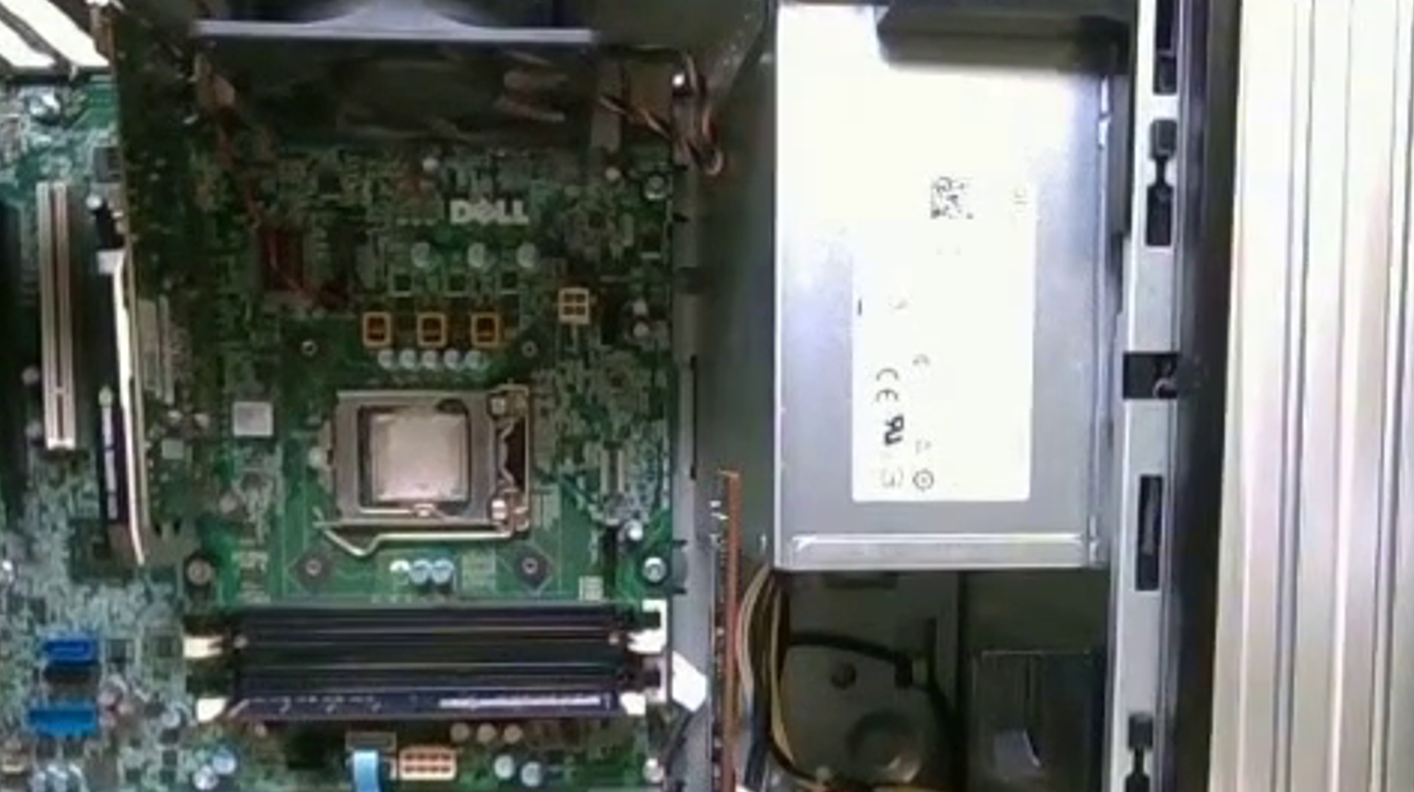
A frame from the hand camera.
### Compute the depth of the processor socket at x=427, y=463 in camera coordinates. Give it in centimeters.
40.7

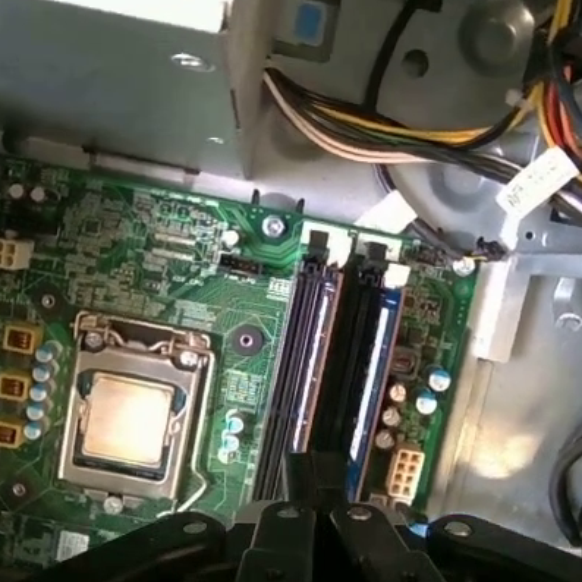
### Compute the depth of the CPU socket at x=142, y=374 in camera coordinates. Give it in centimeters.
21.4

